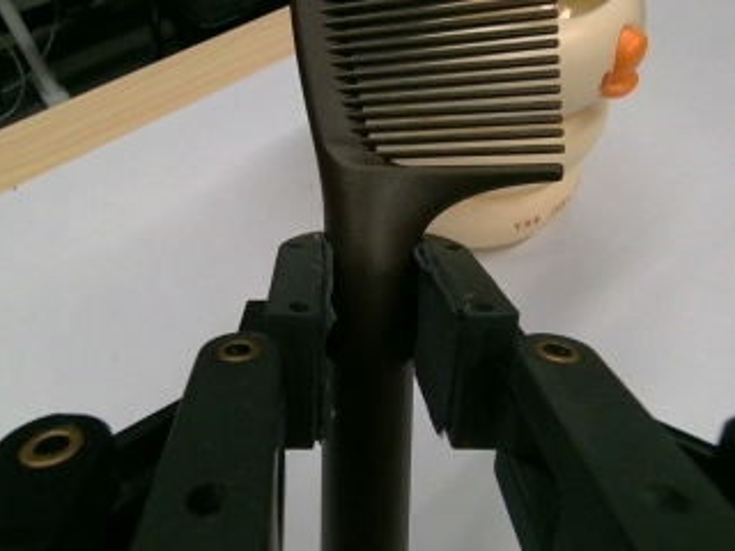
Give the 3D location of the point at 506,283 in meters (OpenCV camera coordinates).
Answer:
(0.058, 0.003, 0.216)

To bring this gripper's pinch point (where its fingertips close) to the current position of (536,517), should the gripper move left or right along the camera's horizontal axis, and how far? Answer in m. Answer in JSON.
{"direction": "right", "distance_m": 0.020}

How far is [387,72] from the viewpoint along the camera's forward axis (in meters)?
0.11

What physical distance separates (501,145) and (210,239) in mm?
166

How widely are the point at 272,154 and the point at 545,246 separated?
149 mm

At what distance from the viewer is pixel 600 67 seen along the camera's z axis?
0.526 ft

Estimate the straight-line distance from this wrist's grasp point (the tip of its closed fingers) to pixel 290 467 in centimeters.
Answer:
9.0

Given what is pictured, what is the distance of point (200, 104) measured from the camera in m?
0.30

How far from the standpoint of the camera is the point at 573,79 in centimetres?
16.0

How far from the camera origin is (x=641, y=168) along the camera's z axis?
0.26m

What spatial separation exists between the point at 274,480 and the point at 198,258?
19.0 cm

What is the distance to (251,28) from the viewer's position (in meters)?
0.39

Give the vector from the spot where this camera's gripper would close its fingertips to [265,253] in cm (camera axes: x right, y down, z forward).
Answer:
(-5.0, -1.2, 11.6)

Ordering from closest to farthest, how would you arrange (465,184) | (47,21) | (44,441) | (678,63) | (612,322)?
(44,441)
(465,184)
(612,322)
(678,63)
(47,21)

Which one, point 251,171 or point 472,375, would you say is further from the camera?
point 251,171

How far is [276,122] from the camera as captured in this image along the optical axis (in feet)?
0.94

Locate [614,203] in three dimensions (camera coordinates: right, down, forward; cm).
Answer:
(11.7, -3.4, 24.4)

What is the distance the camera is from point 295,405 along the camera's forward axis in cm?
7.9

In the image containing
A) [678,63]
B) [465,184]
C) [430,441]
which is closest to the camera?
[465,184]

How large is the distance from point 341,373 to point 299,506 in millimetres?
85

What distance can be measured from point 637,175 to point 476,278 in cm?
20.7

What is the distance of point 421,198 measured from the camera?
0.10 meters

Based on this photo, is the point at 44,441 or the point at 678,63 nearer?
the point at 44,441

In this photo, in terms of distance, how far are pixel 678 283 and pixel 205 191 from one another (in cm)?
22.3

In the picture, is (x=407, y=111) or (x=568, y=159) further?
(x=568, y=159)

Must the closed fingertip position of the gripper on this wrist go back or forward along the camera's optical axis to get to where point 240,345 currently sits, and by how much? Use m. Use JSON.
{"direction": "back", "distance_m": 0.038}

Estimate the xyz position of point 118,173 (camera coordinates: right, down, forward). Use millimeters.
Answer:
(-137, -56, 264)
